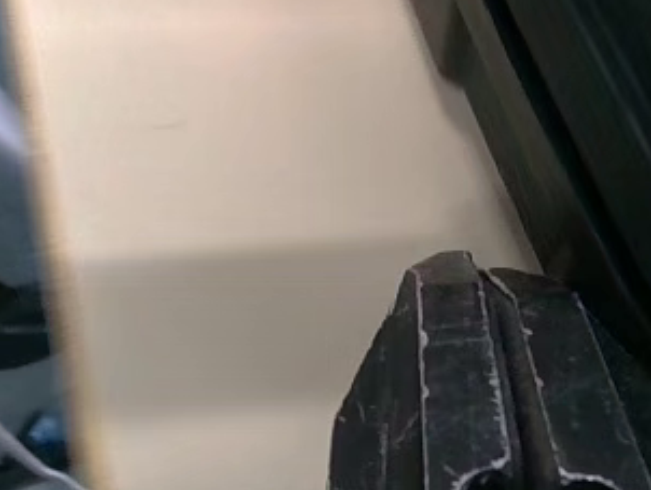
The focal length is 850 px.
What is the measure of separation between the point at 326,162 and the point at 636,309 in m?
0.061

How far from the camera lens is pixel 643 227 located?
78mm

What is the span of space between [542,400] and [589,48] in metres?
0.036

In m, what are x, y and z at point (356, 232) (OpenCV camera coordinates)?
(0.005, -0.002, 0.117)

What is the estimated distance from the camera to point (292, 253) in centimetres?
11.5

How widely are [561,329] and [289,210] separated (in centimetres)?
5.2

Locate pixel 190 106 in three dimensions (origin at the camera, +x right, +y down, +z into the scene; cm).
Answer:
(-2.1, -2.2, 13.7)

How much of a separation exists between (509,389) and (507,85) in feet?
0.145

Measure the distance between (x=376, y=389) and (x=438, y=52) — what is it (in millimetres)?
73

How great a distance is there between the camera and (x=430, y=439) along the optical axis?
0.209ft

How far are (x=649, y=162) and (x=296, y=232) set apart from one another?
2.13 inches

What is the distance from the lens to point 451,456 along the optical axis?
6.2cm

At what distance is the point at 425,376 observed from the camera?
0.070 metres

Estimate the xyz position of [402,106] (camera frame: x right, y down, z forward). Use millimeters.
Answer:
(12, -22, 133)

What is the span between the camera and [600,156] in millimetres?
81

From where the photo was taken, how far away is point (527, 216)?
0.107m

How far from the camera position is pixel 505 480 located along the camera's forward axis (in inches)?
2.41

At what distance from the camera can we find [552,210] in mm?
96
